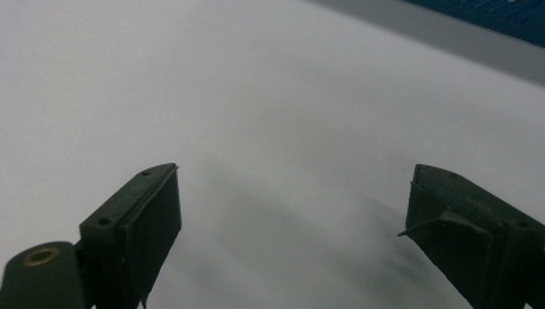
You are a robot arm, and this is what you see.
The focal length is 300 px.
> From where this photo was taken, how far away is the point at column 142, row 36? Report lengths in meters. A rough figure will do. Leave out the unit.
0.16
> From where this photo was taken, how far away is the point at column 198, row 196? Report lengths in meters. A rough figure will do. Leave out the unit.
0.12
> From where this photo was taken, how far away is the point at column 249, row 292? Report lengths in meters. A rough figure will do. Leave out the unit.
0.11
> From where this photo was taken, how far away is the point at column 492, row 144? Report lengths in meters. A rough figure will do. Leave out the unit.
0.13
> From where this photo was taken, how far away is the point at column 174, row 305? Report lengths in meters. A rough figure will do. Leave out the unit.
0.11
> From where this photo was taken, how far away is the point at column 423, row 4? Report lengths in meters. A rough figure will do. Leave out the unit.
0.16
